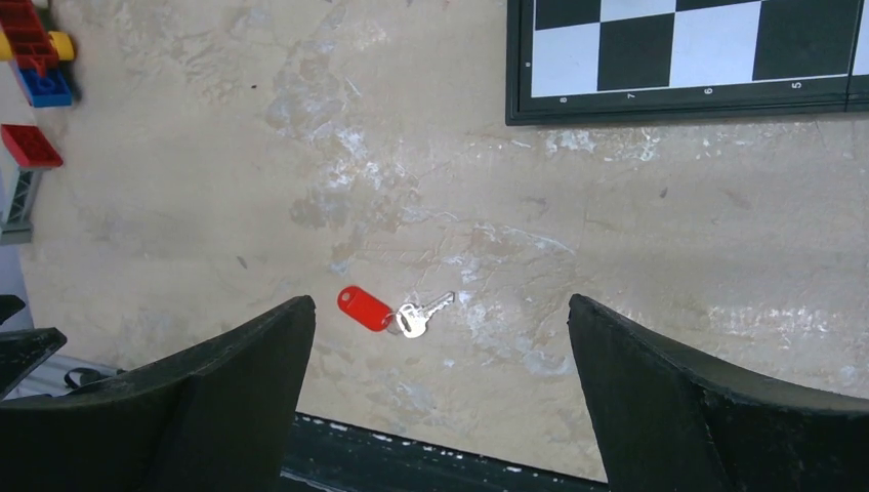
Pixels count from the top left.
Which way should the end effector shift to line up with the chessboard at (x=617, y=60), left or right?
Right.
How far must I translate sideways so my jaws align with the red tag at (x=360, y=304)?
Left by 0.063 m.
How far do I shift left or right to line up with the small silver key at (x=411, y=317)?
Left by 0.022 m.
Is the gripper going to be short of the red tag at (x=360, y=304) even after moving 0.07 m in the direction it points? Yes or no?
Yes.
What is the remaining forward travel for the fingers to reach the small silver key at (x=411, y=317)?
0.116 m.
